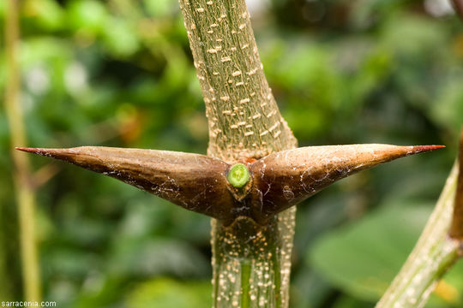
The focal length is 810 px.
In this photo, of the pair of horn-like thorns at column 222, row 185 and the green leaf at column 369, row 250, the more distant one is the green leaf.
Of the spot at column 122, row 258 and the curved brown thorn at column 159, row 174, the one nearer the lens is the curved brown thorn at column 159, row 174.
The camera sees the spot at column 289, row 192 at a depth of 0.107 metres.
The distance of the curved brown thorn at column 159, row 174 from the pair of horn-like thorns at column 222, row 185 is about 0.010 metres.
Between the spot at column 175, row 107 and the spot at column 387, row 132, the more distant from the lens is the spot at column 387, row 132.
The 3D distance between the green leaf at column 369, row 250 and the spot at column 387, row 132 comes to 0.125 metres.
